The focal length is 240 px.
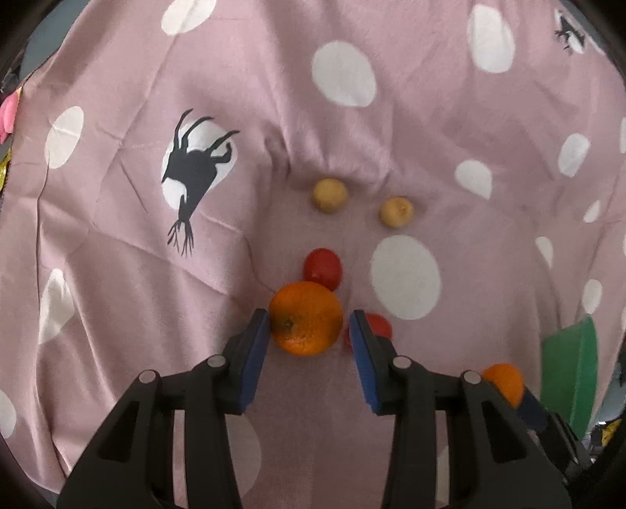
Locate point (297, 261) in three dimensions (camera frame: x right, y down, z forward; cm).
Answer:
(-1.1, 0.4, 16.5)

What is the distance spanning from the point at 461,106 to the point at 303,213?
0.20 meters

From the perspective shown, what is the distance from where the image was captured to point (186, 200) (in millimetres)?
133

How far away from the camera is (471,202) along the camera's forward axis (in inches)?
7.57

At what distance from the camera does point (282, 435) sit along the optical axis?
4.60 inches

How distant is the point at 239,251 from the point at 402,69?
22.1 centimetres

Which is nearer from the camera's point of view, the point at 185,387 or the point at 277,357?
the point at 185,387

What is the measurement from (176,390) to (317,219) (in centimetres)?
14.9

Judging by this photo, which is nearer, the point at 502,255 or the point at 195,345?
the point at 195,345

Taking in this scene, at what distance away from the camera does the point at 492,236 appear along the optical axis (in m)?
0.20

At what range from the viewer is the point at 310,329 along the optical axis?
4.59 inches

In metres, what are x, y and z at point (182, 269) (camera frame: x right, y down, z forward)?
(-0.086, 0.009, 0.140)

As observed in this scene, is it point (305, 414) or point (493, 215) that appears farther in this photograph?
point (493, 215)

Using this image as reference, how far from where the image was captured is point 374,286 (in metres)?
0.17

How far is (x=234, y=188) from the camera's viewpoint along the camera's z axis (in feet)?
0.45

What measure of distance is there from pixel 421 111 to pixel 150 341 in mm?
308

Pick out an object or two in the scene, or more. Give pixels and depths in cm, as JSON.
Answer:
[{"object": "round orange fruit", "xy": [306, 318], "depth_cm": 11.8}]

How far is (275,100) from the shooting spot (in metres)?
0.14
